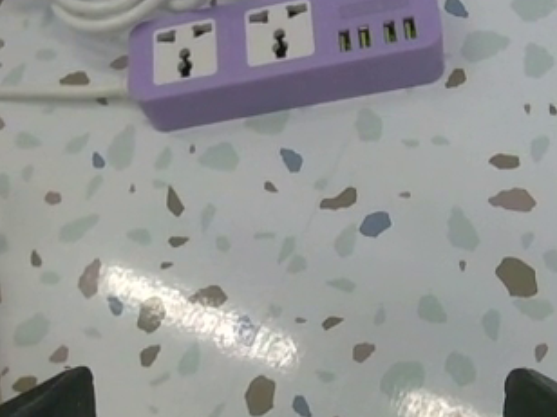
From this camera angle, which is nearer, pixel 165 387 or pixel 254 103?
pixel 165 387

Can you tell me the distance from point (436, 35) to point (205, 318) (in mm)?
174

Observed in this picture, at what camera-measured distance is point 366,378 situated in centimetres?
31.6

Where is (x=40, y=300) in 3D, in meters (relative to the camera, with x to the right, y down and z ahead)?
(-0.124, 0.048, 0.372)

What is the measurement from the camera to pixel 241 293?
347mm

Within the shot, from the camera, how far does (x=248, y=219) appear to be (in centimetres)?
36.2

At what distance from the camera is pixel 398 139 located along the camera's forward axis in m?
0.360

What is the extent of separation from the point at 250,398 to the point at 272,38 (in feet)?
0.577

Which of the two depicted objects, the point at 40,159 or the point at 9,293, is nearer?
the point at 9,293

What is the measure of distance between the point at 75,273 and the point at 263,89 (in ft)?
0.445

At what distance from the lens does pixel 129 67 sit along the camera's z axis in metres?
0.378

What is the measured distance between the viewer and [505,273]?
1.051ft

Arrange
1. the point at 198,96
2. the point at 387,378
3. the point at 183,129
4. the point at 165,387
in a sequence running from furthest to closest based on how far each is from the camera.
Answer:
the point at 183,129
the point at 198,96
the point at 165,387
the point at 387,378

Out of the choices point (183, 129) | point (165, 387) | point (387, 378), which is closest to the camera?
point (387, 378)

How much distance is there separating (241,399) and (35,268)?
13.7cm

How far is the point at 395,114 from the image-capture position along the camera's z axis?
0.366 metres

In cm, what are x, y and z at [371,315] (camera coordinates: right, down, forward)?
(4.3, 5.0, 32.7)

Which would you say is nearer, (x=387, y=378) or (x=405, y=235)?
(x=387, y=378)

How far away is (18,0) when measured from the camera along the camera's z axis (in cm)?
45.9

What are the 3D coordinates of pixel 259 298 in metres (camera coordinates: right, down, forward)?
(-0.009, 0.044, 0.344)

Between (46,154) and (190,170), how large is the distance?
0.289 ft

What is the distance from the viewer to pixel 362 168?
1.176 feet

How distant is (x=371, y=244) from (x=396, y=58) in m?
0.090
